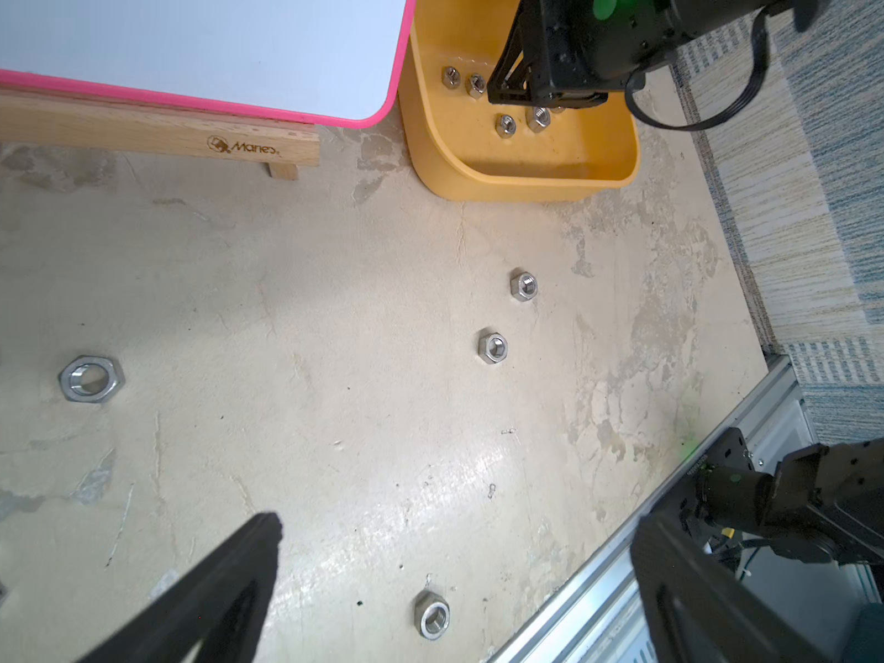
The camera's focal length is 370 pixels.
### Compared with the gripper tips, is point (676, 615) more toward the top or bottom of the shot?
Bottom.

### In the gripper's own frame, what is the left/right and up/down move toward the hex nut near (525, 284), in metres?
0.062 right; 0.045 down

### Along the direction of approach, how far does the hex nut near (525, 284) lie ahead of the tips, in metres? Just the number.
0.277

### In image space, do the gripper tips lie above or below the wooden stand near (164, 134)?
Below.

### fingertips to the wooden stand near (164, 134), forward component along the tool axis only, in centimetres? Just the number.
15.4

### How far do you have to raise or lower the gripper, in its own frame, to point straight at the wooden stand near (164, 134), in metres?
0.082 up

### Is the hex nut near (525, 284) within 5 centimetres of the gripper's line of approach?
No.

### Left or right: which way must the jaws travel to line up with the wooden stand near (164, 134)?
left

